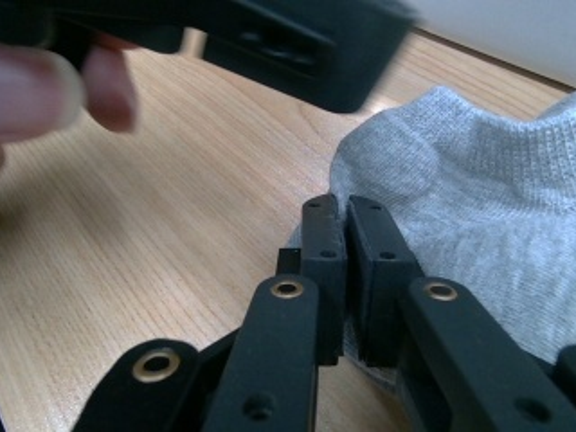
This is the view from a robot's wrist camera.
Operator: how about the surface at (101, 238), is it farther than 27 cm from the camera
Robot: nope
